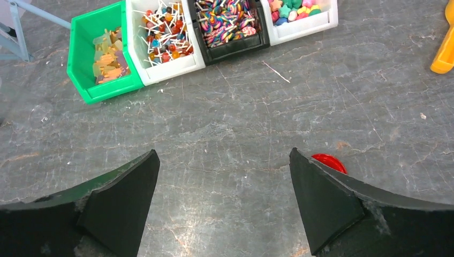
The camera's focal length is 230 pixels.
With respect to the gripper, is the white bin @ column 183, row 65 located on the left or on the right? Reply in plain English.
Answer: For alignment with the white bin @ column 183, row 65, the direction of travel is left.
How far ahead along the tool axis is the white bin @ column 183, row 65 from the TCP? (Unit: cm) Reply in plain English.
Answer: Moving straight along its axis, the tool tip reaches the level of the white bin @ column 183, row 65 after 27.3 cm.
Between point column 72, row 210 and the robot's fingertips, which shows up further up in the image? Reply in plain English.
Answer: The robot's fingertips are further up in the image.
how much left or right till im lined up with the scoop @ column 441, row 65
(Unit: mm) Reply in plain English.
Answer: Measured left/right from the fingertips, the scoop @ column 441, row 65 sits 318 mm to the right.
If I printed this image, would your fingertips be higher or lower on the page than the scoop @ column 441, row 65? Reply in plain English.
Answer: In the image, the fingertips appear lower than the scoop @ column 441, row 65.
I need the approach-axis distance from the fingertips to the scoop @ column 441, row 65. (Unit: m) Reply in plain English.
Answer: The approach depth from the fingertips to the scoop @ column 441, row 65 is about 0.204 m.
